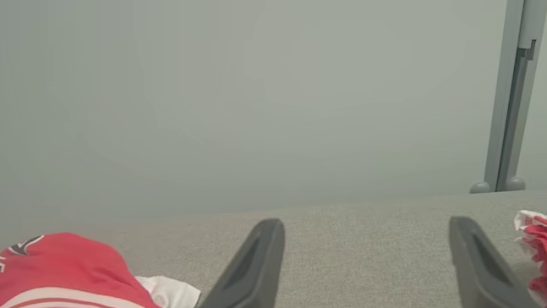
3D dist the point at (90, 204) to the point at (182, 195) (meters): 0.156
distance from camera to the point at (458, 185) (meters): 0.757
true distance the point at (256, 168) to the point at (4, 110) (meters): 0.387
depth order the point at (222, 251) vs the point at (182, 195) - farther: point at (182, 195)
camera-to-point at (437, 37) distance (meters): 0.660
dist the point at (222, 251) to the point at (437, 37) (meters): 0.489
